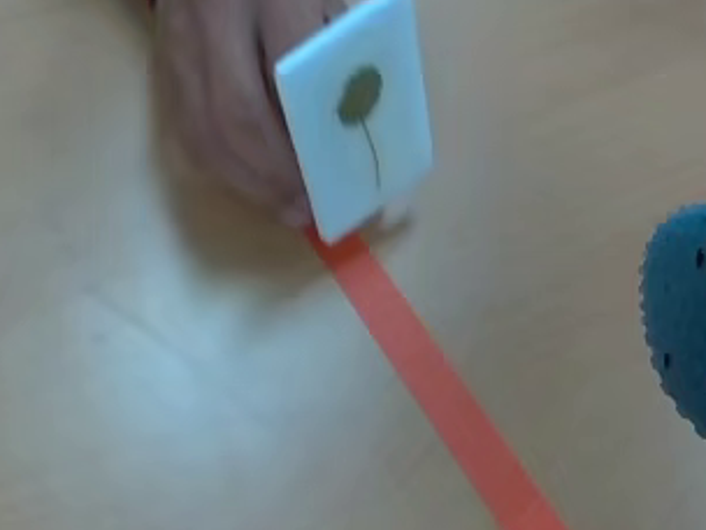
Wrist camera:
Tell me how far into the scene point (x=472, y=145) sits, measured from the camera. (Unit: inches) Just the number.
15.6
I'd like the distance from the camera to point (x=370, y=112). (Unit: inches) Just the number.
12.6
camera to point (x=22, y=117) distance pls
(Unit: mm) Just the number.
356
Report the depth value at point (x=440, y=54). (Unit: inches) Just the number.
16.6
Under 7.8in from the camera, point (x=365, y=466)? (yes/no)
No.
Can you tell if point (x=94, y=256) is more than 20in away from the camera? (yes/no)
No.
